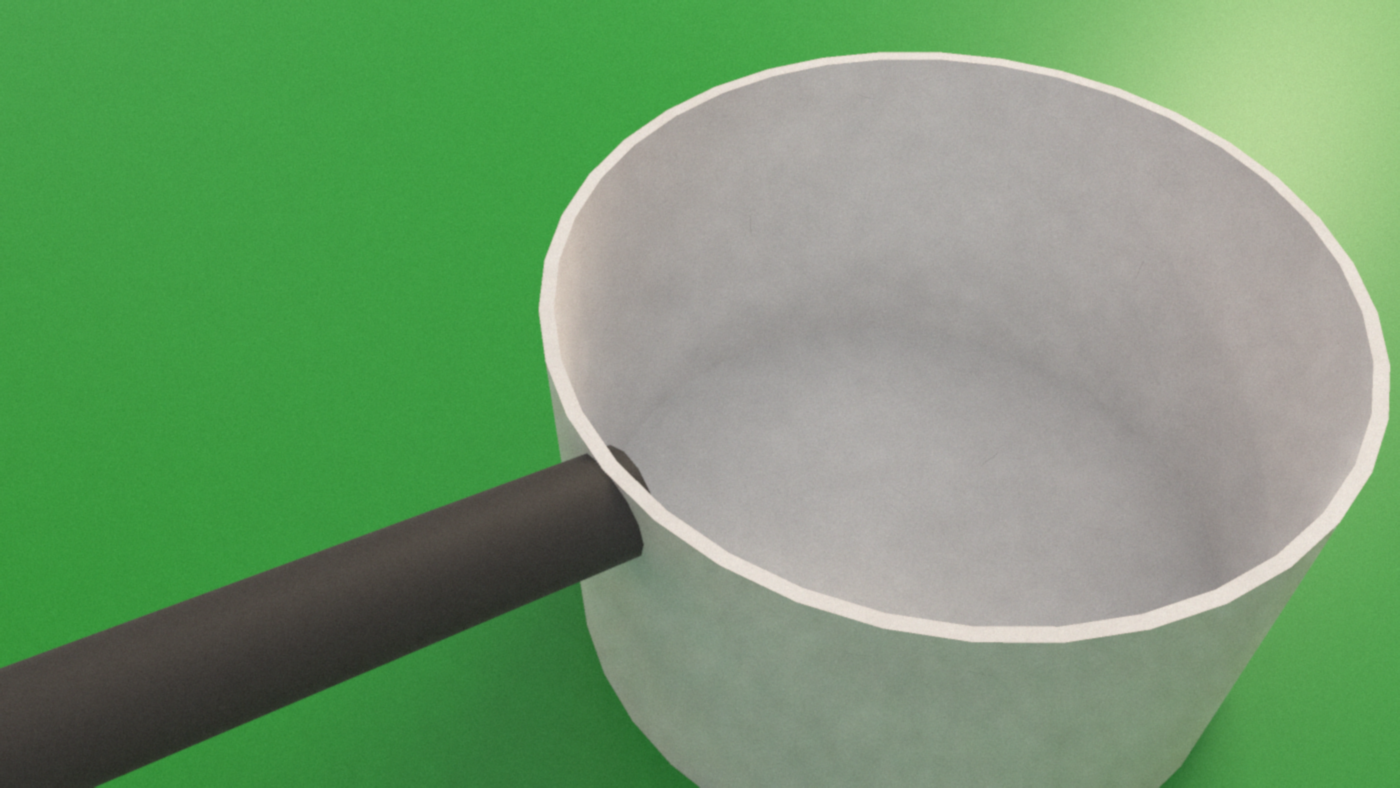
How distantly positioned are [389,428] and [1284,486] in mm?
230

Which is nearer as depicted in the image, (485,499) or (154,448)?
(485,499)

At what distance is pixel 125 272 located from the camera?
417 mm

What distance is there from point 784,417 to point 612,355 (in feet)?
0.20

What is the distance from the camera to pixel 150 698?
19.7 cm

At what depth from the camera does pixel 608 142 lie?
0.46 meters

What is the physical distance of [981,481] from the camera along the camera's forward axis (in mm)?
357

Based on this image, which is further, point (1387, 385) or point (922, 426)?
point (922, 426)

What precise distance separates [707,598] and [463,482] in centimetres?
13.9

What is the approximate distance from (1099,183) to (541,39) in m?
0.24

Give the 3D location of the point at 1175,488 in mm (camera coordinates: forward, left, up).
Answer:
(355, -126, -25)

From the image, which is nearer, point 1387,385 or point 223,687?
point 223,687

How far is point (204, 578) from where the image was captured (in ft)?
1.11

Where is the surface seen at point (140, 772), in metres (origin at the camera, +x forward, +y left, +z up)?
(0.304, 0.127, -0.086)

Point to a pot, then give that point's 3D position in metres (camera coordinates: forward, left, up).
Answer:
(861, 434), at (0.368, -0.044, -0.011)

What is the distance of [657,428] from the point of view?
0.37 meters

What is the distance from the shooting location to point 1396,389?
1.264 ft

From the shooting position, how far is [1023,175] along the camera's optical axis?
1.140 feet
